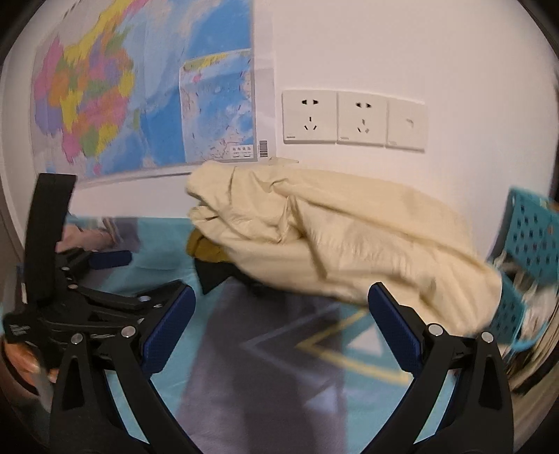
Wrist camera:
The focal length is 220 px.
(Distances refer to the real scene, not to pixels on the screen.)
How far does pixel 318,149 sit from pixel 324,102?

81 mm

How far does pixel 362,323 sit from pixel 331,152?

270 mm

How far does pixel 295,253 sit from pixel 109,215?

525 mm

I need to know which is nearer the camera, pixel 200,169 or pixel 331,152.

pixel 200,169

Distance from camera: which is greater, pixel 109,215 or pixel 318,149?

pixel 109,215

